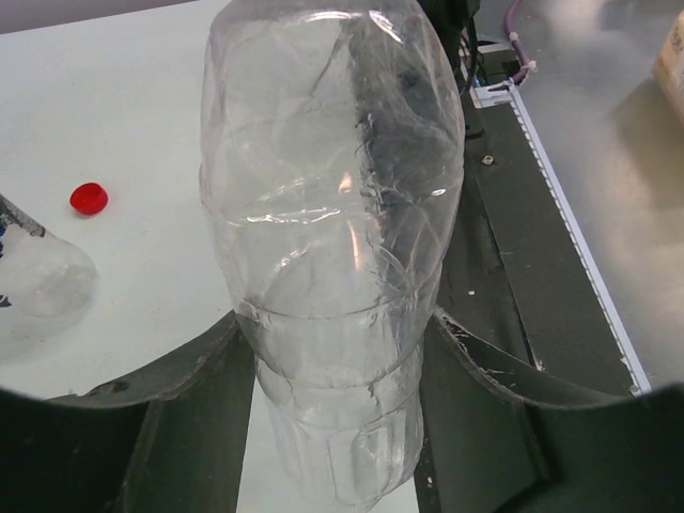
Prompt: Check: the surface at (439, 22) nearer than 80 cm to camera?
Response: yes

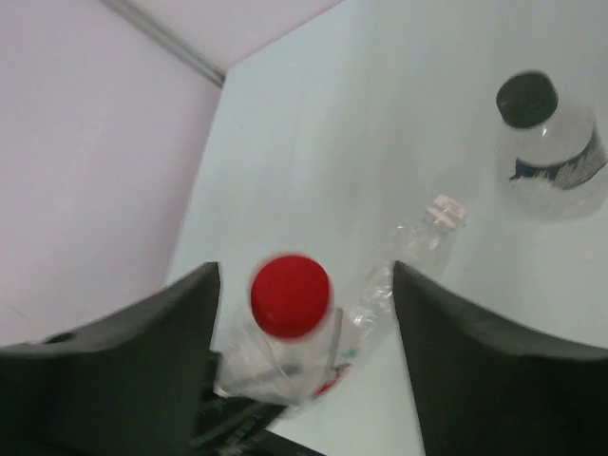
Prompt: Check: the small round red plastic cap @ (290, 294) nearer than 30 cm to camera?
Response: yes

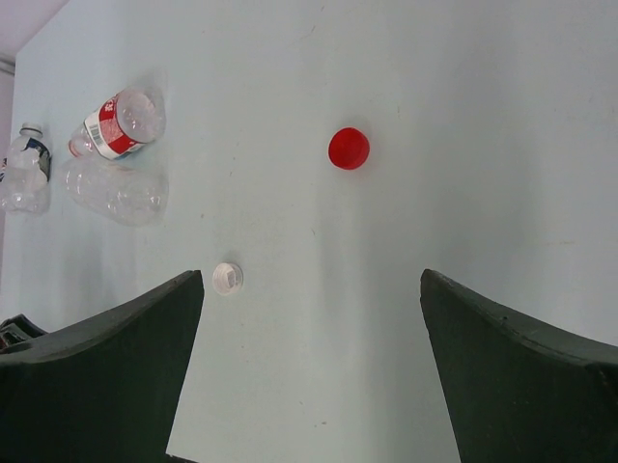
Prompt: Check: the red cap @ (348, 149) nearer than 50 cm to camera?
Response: yes

